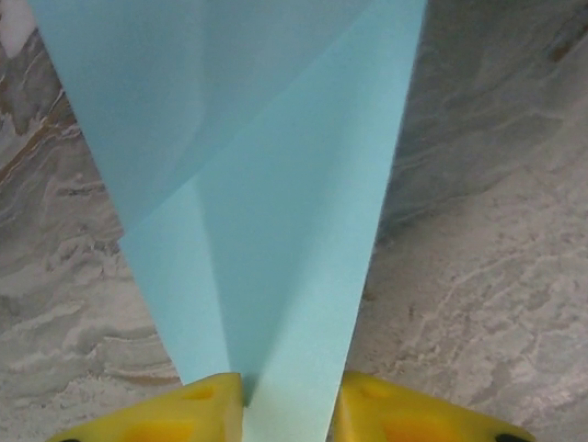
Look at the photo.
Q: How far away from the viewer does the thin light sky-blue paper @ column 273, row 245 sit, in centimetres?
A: About 10.4 centimetres
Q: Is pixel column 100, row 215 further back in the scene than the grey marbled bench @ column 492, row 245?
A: Yep
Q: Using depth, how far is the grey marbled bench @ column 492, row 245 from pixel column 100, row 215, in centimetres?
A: About 10.3 centimetres
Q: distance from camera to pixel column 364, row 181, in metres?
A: About 0.099 metres
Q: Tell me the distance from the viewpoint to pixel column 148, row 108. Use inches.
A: About 4.5 inches
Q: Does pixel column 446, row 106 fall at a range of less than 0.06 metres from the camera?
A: Nope
